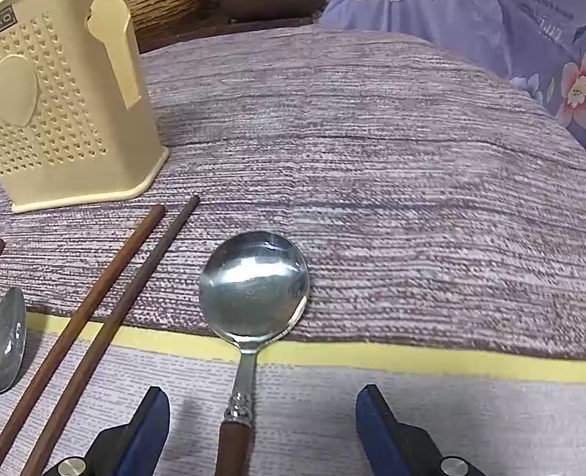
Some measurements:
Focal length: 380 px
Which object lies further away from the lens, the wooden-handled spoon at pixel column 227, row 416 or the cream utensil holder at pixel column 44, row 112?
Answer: The cream utensil holder
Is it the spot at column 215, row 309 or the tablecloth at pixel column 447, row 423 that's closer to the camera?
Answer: The tablecloth at pixel column 447, row 423
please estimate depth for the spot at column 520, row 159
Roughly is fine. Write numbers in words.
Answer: Two hundred twenty-seven millimetres
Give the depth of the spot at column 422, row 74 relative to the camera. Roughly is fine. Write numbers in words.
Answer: Three hundred fifty-one millimetres
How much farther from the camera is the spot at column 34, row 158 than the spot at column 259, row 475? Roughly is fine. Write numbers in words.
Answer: One hundred eight millimetres
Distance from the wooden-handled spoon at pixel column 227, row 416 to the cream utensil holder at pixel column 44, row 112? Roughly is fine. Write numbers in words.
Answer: Two hundred two millimetres
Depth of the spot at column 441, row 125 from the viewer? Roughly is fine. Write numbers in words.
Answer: Two hundred sixty-four millimetres
